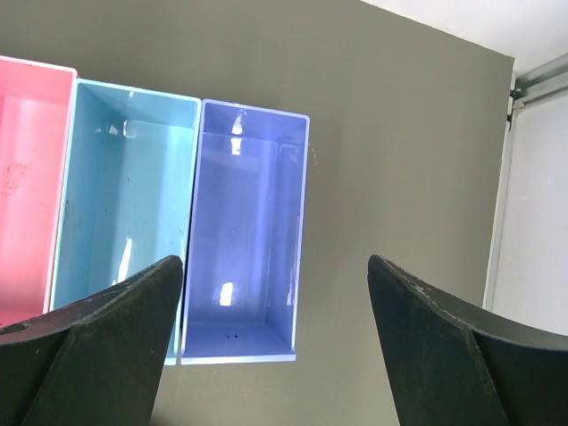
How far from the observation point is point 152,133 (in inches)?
11.11

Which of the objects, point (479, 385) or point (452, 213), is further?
point (452, 213)

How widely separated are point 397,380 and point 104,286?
0.777 feet

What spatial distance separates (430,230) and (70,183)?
0.311m

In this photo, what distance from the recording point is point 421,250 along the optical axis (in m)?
0.346

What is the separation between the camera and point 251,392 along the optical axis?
0.298m

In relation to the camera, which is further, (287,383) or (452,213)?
(452,213)

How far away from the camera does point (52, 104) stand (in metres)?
0.265

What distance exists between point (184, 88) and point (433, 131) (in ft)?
0.802

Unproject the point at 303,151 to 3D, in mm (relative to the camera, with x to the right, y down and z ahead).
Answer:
(14, -43, 246)

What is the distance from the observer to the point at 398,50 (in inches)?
13.69

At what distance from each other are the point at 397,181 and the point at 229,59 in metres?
0.193

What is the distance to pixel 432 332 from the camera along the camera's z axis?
8.7 cm

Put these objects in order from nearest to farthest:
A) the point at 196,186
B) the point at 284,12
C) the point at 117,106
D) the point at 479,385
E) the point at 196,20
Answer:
the point at 479,385 < the point at 196,186 < the point at 117,106 < the point at 196,20 < the point at 284,12

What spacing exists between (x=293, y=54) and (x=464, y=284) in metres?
0.284

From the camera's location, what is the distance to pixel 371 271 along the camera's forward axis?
144mm

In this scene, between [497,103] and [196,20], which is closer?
[196,20]

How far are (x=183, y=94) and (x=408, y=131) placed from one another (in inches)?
8.50

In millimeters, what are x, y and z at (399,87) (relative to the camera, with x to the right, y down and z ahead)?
(115, -125, 346)

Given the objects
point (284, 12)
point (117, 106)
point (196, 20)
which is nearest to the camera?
point (117, 106)

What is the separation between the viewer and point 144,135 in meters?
0.280

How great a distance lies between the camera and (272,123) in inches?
10.36

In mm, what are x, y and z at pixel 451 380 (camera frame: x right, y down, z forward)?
(38, 38, 78)
